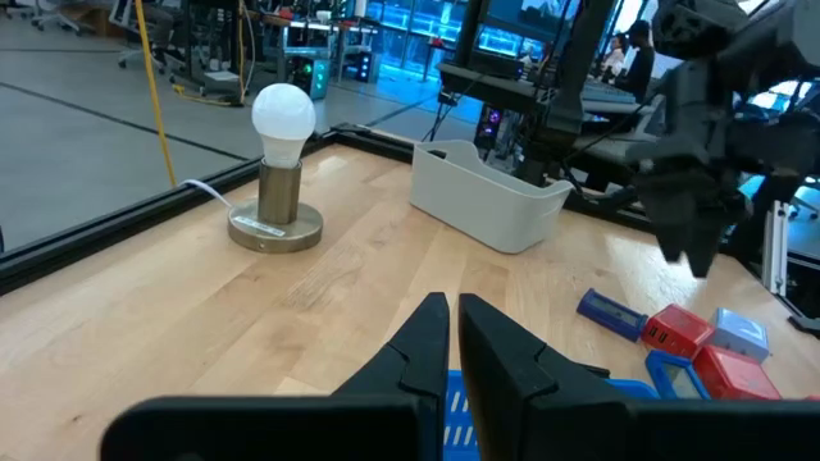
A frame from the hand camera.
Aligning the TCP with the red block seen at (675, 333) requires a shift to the right.
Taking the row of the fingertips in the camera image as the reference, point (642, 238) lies above it.
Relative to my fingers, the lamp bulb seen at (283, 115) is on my left.
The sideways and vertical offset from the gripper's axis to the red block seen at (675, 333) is 0.233 m right and 0.161 m down.
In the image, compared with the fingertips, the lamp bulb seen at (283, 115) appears higher.
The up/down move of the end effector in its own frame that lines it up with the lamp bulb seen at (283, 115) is 0.029 m up.
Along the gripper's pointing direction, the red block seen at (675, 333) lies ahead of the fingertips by 0.233 m.
